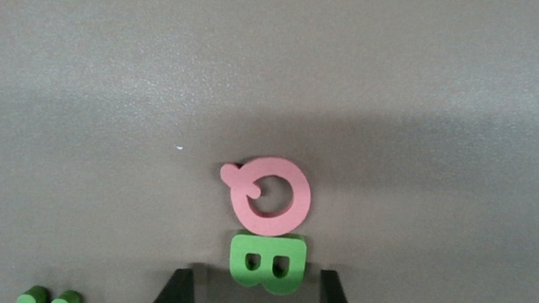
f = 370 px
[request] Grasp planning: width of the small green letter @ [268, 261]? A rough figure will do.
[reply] 2 centimetres
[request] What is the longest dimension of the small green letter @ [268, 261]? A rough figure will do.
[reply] 3 centimetres
